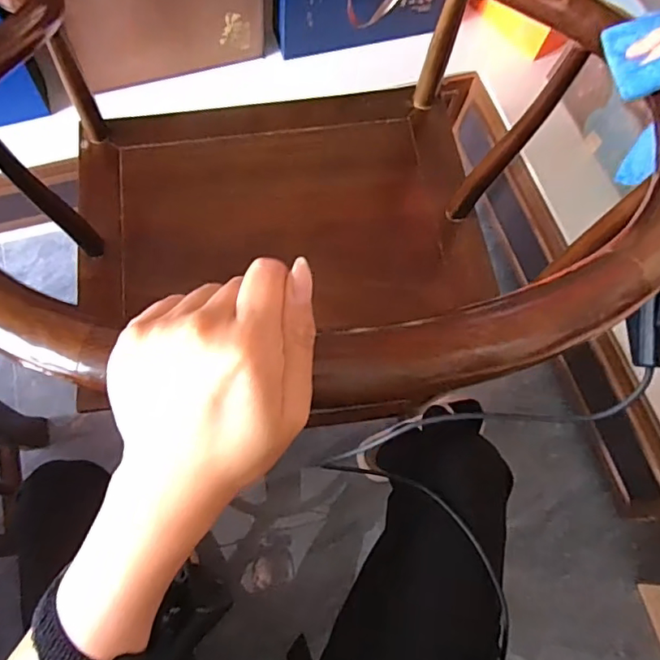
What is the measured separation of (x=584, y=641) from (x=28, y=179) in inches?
45.07

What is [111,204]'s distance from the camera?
69.7 centimetres

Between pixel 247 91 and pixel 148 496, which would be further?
pixel 247 91

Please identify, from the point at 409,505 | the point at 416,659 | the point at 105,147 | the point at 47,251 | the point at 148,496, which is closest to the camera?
the point at 148,496

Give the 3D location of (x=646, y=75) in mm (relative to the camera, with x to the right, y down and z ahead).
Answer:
(212, -174, 401)

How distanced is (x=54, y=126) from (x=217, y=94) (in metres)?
0.343

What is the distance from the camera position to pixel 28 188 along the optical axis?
1.721 feet

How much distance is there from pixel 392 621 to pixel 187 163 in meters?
0.647

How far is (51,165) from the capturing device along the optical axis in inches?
36.14

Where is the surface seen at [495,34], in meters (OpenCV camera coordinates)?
(0.332, -0.618, 1.179)

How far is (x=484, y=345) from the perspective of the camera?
9.91 inches

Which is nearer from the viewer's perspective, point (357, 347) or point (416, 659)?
point (357, 347)

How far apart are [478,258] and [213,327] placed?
1.926 feet

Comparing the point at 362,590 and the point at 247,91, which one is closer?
the point at 362,590

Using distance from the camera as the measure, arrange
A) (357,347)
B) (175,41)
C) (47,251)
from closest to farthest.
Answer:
(357,347) < (175,41) < (47,251)

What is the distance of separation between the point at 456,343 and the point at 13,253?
1.174 m

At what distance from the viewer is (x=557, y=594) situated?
100.8 cm

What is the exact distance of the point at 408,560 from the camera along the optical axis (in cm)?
55.3

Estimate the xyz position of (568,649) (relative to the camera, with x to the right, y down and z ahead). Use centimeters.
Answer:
(41.4, 57.5, 96.9)

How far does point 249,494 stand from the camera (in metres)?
1.538

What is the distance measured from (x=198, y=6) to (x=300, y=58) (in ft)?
0.811

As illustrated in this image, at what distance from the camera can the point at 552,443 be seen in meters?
1.080

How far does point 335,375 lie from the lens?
0.842ft
